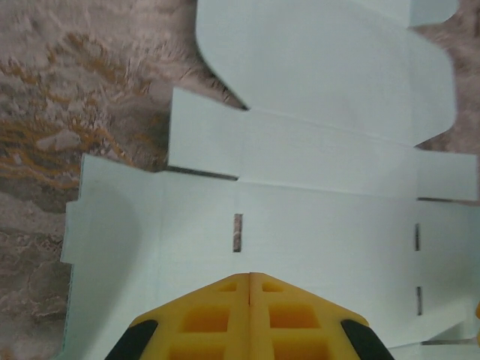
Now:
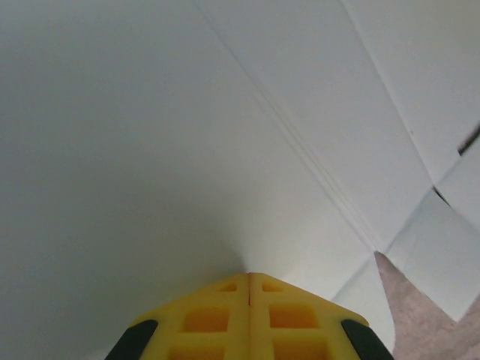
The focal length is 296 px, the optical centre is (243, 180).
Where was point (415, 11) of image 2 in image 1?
[426, 337]
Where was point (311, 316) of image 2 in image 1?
on the gripper
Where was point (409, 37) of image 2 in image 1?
[426, 350]
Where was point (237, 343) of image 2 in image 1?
on the gripper
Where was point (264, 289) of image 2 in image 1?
on the gripper
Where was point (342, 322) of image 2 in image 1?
on the gripper
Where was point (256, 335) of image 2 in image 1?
on the gripper
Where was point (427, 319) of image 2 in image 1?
out of view
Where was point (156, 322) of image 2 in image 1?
on the gripper
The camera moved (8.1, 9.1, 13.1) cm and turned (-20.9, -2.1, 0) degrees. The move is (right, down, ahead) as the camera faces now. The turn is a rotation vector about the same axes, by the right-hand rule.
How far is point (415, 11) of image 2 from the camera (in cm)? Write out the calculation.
In image 1: (426, 337)
Lens distortion: small
Without the rotation = (426, 337) rotated by (20.9, 2.1, 0) degrees = (420, 218)
Parallax in y = 218 - 11 = 207 px
Pixels from centre = 218 - 180 = 38 px
Depth = (focal length · move down - pixels from centre · move ahead) / parallax = (296 · 9.1 - 38 · 13.1) / 207 = (2693.6 - 497.8) / 207 = 2195.8 / 207 = 10.6 cm
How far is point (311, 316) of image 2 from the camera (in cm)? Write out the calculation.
In image 1: it moves with the camera, so can't triangulate
Depth by eye ≈ 6.8 cm
